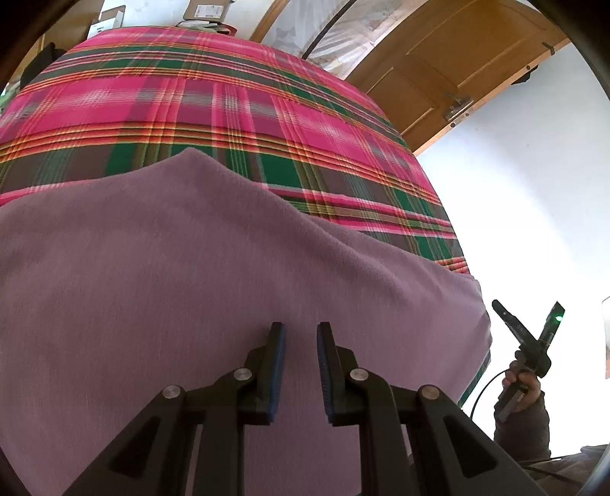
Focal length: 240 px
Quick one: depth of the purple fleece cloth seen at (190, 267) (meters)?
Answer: 0.115
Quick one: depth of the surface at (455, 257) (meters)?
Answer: 0.357
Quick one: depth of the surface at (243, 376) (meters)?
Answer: 0.076
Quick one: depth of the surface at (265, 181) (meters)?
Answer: 0.184
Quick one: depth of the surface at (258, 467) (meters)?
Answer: 0.091
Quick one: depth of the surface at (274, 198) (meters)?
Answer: 0.147
